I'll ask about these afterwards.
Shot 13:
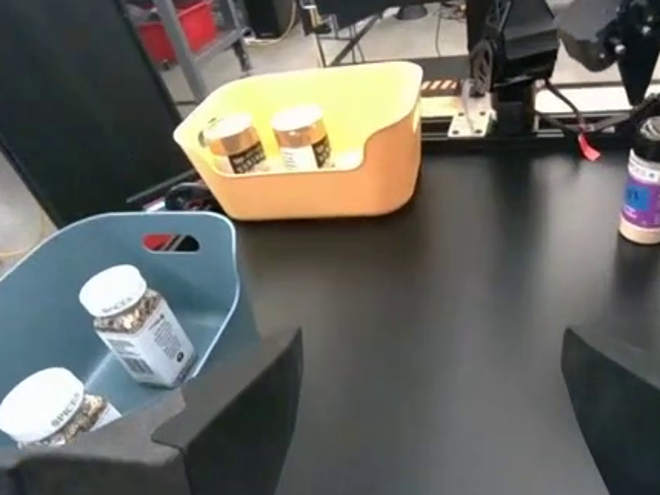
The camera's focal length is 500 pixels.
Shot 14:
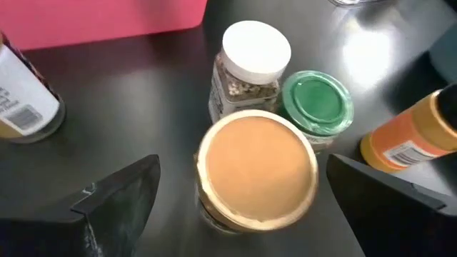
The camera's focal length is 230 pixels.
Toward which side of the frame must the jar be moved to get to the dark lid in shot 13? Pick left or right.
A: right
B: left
A
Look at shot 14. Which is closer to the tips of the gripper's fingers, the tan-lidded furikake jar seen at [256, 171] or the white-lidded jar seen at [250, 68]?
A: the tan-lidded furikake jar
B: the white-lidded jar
A
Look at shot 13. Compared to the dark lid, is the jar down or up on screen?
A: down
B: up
A
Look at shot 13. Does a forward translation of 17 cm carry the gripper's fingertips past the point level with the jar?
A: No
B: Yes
A
